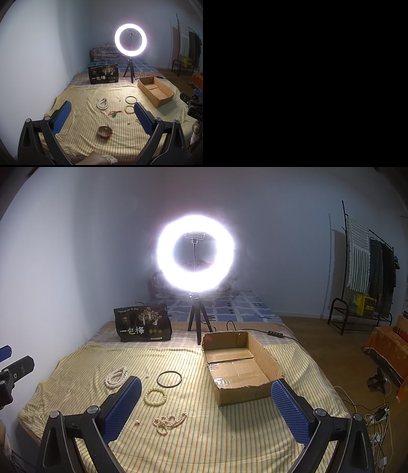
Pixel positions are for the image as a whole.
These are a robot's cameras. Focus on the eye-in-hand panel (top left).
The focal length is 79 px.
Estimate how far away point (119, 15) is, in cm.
125.6
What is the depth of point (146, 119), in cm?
6.8
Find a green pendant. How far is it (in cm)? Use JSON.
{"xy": [115, 113], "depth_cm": 35.9}
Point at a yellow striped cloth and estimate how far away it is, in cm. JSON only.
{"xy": [82, 96], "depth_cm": 48.9}
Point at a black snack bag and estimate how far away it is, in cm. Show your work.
Position in the image: (103, 75)
Edges: (88, 75), (118, 72)
Apparent size = √((118 − 88)² + (75 − 72)²) = 30 px
Actual size ≈ 23.6 cm
Depth = focal length × actual size / apparent size = 79 × 23.6 / 30 = 62.1 cm
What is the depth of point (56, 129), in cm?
6.1
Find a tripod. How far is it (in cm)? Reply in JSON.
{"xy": [130, 63], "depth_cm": 60.0}
